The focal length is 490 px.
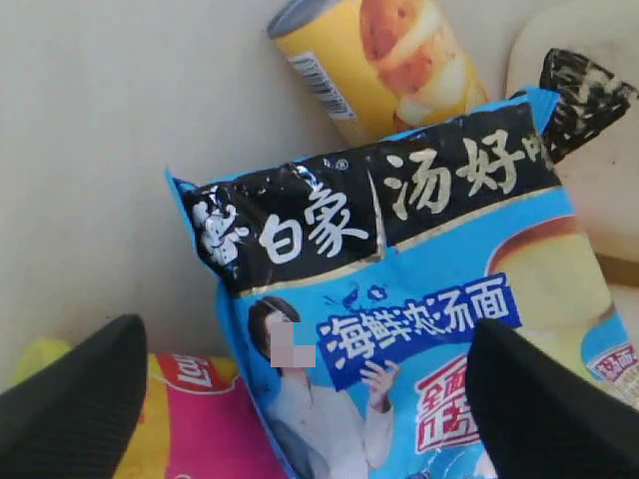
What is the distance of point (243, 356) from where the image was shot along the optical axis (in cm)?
17.0

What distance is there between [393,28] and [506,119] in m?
0.057

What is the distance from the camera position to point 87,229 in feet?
0.630

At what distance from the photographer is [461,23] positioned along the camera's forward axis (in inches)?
12.12

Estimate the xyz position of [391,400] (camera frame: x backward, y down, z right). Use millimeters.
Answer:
(-156, 57, 23)

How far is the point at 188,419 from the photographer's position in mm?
161

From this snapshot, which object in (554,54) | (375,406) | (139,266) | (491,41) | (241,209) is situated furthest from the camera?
(491,41)

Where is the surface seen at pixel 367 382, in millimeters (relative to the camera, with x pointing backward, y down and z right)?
(-156, 52, 16)

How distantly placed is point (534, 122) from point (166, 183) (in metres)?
0.156

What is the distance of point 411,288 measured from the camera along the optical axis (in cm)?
18.5

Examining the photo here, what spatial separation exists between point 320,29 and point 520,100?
0.290 ft

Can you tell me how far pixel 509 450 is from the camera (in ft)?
0.327

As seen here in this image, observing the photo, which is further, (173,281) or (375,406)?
(173,281)

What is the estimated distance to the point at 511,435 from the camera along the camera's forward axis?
0.099 m

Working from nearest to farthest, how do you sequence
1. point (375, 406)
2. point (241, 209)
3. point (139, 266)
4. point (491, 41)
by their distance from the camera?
point (375, 406)
point (241, 209)
point (139, 266)
point (491, 41)

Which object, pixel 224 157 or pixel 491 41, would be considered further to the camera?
pixel 491 41

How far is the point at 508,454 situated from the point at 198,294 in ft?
0.499

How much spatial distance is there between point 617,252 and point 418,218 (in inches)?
6.52

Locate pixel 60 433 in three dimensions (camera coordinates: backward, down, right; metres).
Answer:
(-0.080, 0.035, -0.041)

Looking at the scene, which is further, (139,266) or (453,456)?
(139,266)

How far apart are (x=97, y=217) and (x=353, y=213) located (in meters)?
0.100

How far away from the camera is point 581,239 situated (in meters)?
0.196

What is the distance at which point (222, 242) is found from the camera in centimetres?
17.7
